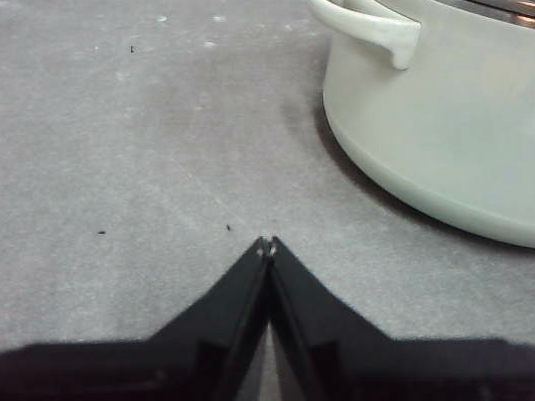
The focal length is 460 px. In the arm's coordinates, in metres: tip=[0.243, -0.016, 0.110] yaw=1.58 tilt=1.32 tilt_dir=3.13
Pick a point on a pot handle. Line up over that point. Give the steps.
Pot handle: pixel (395, 32)
Going straight down, the gripper lands: below the picture
Offset right in the picture ≈ 0.059 m
Offset up in the picture ≈ 0.132 m
Picture right, in the arm's axes = (cos(yaw), sin(yaw)) = (cos(1.58), sin(1.58)) = (-0.009, 1.000)
Picture up, in the arm's axes = (-sin(yaw), cos(yaw)) = (-1.000, -0.009)
Move = offset right · picture right + offset up · picture up = 0.059 · (-0.009, 1.000) + 0.132 · (-1.000, -0.009) = (-0.133, 0.058) m
Goal = tip + move = (0.243, -0.016) + (-0.133, 0.058) = (0.110, 0.042) m
Distance to move = √((-0.133)² + 0.058²) = 0.145 m
Already lined up (within 0.02 m)? 0.145 ≥ 0.02, so no
